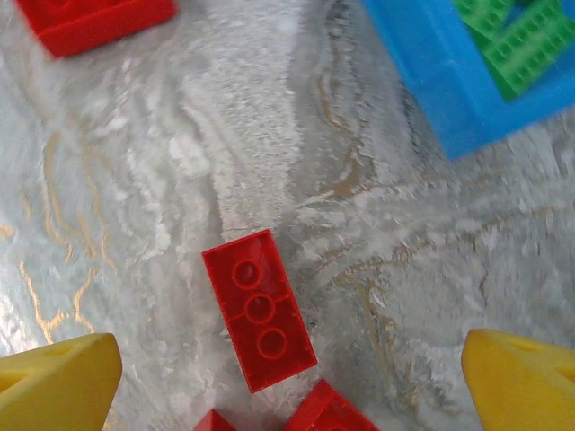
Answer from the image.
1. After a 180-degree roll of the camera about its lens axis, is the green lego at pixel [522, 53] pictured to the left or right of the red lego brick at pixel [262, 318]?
left
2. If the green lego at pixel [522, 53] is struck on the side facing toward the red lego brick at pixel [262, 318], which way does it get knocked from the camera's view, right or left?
right
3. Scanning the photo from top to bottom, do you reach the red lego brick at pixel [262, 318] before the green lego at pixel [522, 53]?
no
